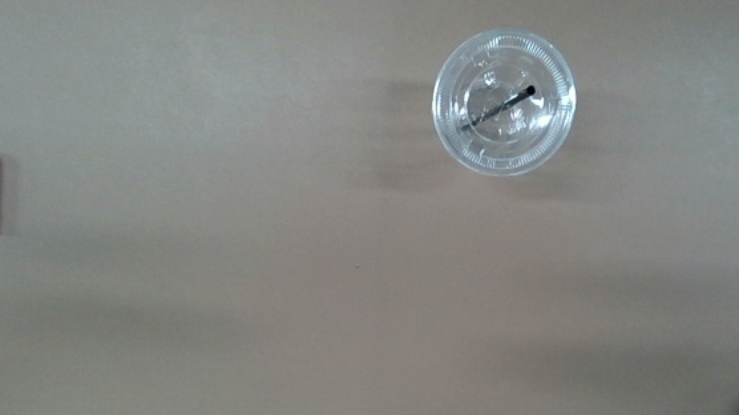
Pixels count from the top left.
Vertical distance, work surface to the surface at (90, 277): 0.0 centimetres
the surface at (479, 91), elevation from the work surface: 13.9 centimetres
